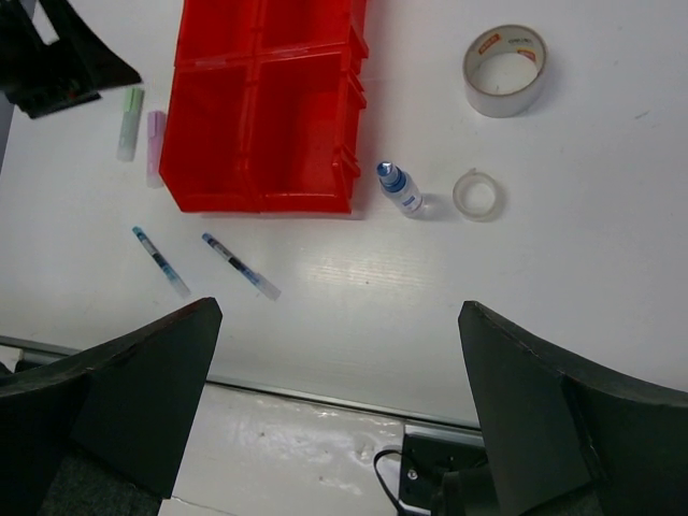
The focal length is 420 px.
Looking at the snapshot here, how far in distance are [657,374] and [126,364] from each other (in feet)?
1.513

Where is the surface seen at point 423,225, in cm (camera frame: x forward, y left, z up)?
(48.5, -8.0, 3.4)

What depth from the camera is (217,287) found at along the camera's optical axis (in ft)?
1.842

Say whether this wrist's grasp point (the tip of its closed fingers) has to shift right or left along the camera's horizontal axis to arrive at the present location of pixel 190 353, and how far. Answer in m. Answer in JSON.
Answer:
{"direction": "left", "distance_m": 0.043}

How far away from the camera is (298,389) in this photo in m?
0.506

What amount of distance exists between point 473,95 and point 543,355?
420 mm

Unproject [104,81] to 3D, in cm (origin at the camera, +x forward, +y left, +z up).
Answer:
(41.4, 24.7, 17.3)

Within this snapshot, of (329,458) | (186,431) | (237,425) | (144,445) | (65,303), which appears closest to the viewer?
(144,445)

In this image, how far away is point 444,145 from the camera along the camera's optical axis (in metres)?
0.490

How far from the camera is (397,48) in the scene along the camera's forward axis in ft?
1.728

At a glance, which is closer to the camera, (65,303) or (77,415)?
(77,415)

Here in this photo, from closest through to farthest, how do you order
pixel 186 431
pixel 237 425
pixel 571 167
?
pixel 186 431 → pixel 571 167 → pixel 237 425

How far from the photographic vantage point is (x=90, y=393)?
0.079 metres

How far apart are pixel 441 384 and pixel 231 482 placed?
0.288 meters

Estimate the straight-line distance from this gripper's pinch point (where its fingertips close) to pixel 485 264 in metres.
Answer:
0.342

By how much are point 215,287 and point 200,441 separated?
19.6 cm

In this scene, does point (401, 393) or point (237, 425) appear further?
point (237, 425)

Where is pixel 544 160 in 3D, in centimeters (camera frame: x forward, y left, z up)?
(45.2, -20.6, 10.2)

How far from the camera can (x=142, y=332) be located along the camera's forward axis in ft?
0.355

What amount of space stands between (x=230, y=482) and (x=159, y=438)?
18.94 inches

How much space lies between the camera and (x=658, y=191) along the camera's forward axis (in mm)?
414

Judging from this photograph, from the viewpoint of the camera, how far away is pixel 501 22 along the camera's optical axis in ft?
1.603

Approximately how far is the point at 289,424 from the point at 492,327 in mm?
440

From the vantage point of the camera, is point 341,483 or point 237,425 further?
point 237,425

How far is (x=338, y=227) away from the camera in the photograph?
1.702 ft

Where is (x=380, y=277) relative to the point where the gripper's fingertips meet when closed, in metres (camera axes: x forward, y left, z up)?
(0.344, -0.037, -0.008)

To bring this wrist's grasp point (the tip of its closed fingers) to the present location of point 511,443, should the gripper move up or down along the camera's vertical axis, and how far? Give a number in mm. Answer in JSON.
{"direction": "down", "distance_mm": 26}
